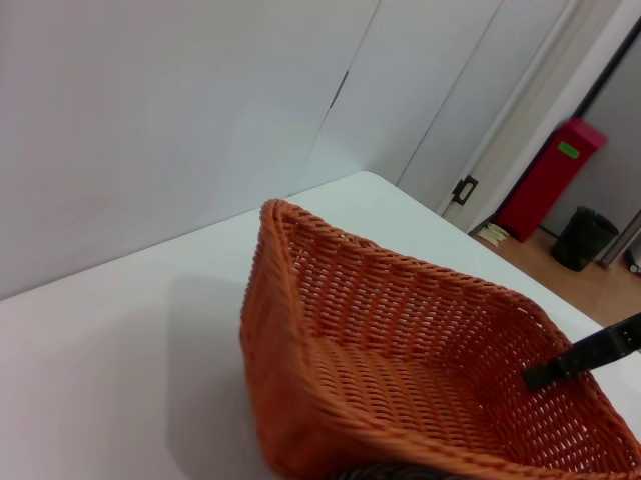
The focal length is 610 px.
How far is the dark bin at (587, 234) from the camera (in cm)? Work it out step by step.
Real size ≈ 31.2 cm
Edge pixels: (567, 267), (601, 215)
Size in the image = √((601 - 567)² + (267 - 215)²) = 62 px
Distance = focal length · real size / size in the image = 610 · 31.2 / 62 = 307.0 cm
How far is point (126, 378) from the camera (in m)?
0.410
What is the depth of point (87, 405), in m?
0.381
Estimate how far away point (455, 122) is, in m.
1.220
